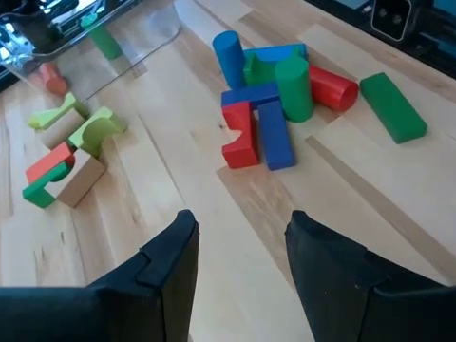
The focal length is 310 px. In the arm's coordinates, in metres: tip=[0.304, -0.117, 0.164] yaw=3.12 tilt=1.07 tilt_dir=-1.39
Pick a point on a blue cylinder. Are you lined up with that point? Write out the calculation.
Blue cylinder: at (225, 43)
Spot straight below the gripper: (301, 326)
Gap right in the image ≈ -0.021 m
Gap up in the image ≈ 0.258 m
Image right, in the arm's axes = (cos(yaw), sin(yaw)) = (cos(3.12), sin(3.12)) = (-1.000, 0.022)
Image up, in the arm's axes = (-sin(yaw), cos(yaw)) = (-0.022, -1.000)
Move = gap right · image right + gap up · image up = -0.021 · (-1.000, 0.022) + 0.258 · (-0.022, -1.000) = (0.015, -0.258) m
Target = tip + move = (0.304, -0.117) + (0.015, -0.258) = (0.319, -0.375) m
Distance to move = √(0.015² + (-0.258)²) = 0.258 m
Lined up (within 0.02 m)? 0.258 ≥ 0.02, so no
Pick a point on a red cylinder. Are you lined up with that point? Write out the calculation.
Red cylinder: at (335, 89)
Spot straight below the gripper: (301, 326)
Gap right in the image ≈ 0.071 m
Gap up in the image ≈ 0.189 m
Image right, in the arm's axes = (cos(yaw), sin(yaw)) = (cos(3.12), sin(3.12)) = (-1.000, 0.022)
Image up, in the arm's axes = (-sin(yaw), cos(yaw)) = (-0.022, -1.000)
Move = gap right · image right + gap up · image up = 0.071 · (-1.000, 0.022) + 0.189 · (-0.022, -1.000) = (-0.075, -0.187) m
Target = tip + move = (0.304, -0.117) + (-0.075, -0.187) = (0.229, -0.304) m
Distance to move = √((-0.075)² + (-0.187)²) = 0.201 m
Lined up (within 0.02 m)? 0.201 ≥ 0.02, so no
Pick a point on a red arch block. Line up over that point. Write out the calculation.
Red arch block: at (240, 151)
Spot straight below the gripper: (301, 326)
Gap right in the image ≈ -0.024 m
Gap up in the image ≈ 0.143 m
Image right, in the arm's axes = (cos(yaw), sin(yaw)) = (cos(3.12), sin(3.12)) = (-1.000, 0.022)
Image up, in the arm's axes = (-sin(yaw), cos(yaw)) = (-0.022, -1.000)
Move = gap right · image right + gap up · image up = -0.024 · (-1.000, 0.022) + 0.143 · (-0.022, -1.000) = (0.021, -0.144) m
Target = tip + move = (0.304, -0.117) + (0.021, -0.144) = (0.325, -0.261) m
Distance to move = √(0.021² + (-0.144)²) = 0.146 m
Lined up already (within 0.02 m)? 0.146 ≥ 0.02, so no
